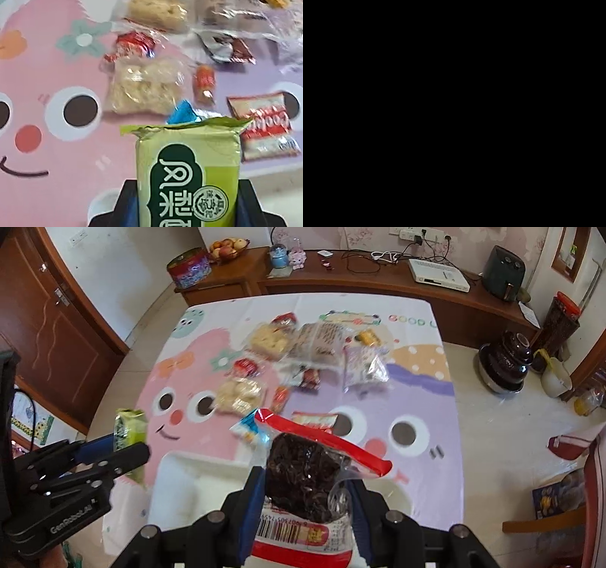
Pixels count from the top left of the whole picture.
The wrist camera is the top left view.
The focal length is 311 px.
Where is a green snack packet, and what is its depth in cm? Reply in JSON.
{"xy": [188, 199], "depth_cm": 10.6}
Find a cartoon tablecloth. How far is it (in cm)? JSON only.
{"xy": [23, 83], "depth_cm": 35.3}
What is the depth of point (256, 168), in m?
0.331
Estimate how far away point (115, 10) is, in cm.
41.5
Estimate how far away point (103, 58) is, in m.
0.379
